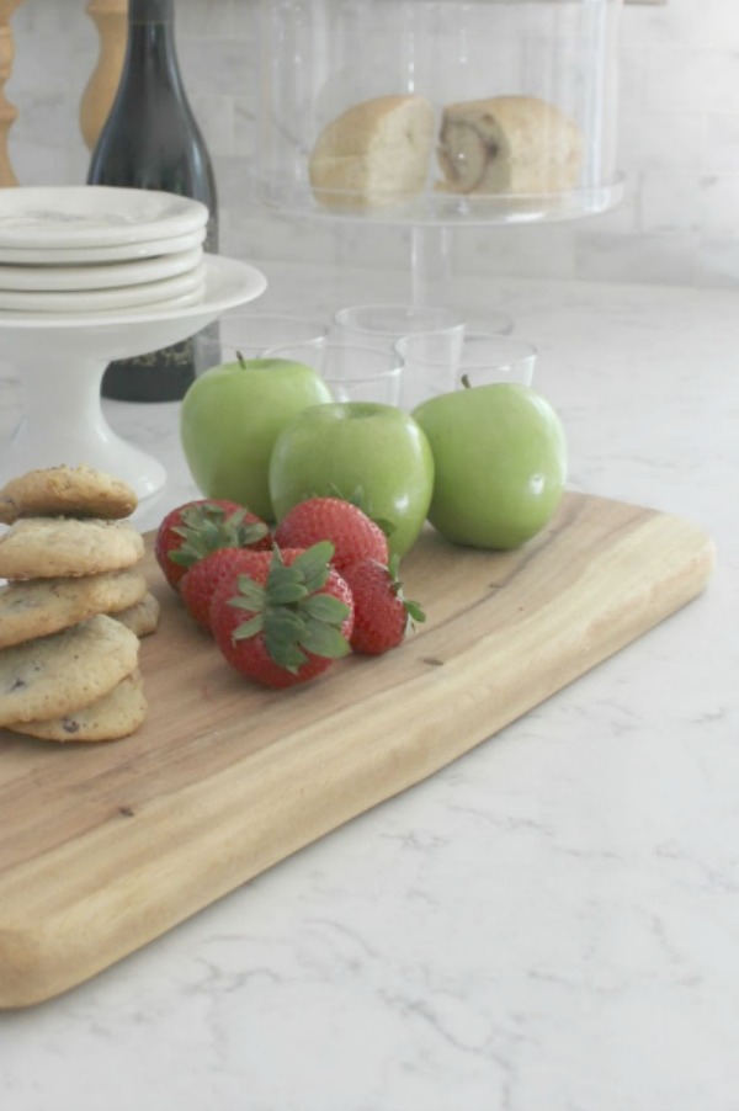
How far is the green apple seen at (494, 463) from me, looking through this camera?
It's about 1182 mm away.
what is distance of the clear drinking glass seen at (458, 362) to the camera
It's 1369 mm away.
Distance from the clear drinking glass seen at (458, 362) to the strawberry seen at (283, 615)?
They're about 369 mm apart.
